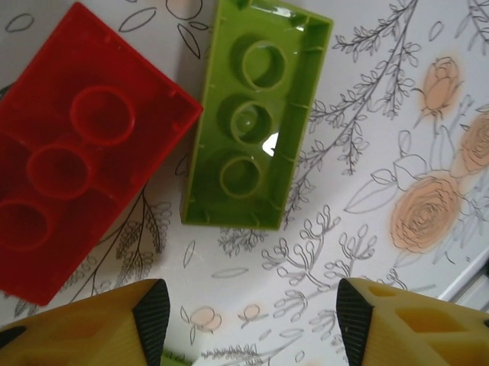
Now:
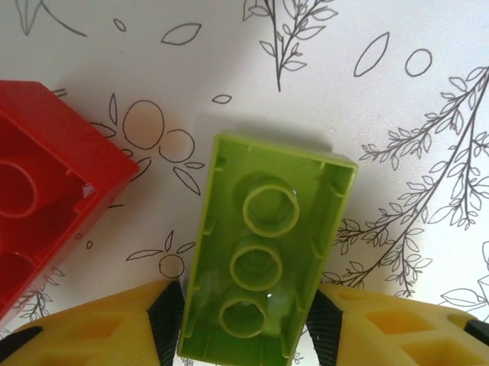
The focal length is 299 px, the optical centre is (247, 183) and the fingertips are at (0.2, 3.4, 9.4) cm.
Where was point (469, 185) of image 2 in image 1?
[397, 83]
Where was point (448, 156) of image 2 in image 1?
[387, 57]
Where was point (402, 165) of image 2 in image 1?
[360, 59]
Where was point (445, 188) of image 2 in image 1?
[383, 83]
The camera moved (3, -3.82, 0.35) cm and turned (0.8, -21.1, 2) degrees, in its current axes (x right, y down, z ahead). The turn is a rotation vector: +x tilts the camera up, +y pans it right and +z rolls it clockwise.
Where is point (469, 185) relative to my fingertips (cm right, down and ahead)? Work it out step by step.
In image 1: (397, 83)
Lens distortion: small
Without the rotation = (397, 83) rotated by (-0.8, 21.1, -2) degrees = (569, 47)
Parallax in y = 47 - 185 = -138 px
Pixels from centre = 47 - 183 = -136 px
Depth = (focal length · move down - pixels from centre · move ahead) / parallax = (299 · (-3.82) - (-136) · 0.35) / (-138) = (-1142.18 - (-47.6)) / (-138) = -1094.58 / (-138) = 7.9 cm
Right of the camera = (x - centre x) · depth / focal length = (469 - 247) · 7.9 / 299 = 5.9 cm
Down from the camera = (y - centre y) · depth / focal length = (185 - 183) · 7.9 / 299 = 0.1 cm
From the fingertips = (right, down, depth) - fingertips = (5.9, 0.1, 7.9) - (0.2, 3.4, 9.4) = (5.7, -3.3, -1.5) cm
Between the fingers? no
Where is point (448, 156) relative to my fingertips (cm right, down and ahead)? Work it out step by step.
In image 1: (387, 57)
Lens distortion: small
Without the rotation = (387, 57) rotated by (-0.8, 21.1, -2) degrees = (550, 16)
Parallax in y = 16 - 156 = -140 px
Pixels from centre = 16 - 183 = -167 px
Depth = (focal length · move down - pixels from centre · move ahead) / parallax = (299 · (-3.82) - (-167) · 0.35) / (-140) = (-1142.18 - (-58.45)) / (-140) = -1083.73 / (-140) = 7.7 cm
Right of the camera = (x - centre x) · depth / focal length = (448 - 247) · 7.7 / 299 = 5.2 cm
Down from the camera = (y - centre y) · depth / focal length = (156 - 183) · 7.7 / 299 = -0.7 cm
From the fingertips = (right, down, depth) - fingertips = (5.2, -0.7, 7.7) - (0.2, 3.4, 9.4) = (5.0, -4.1, -1.7) cm
Between the fingers? no
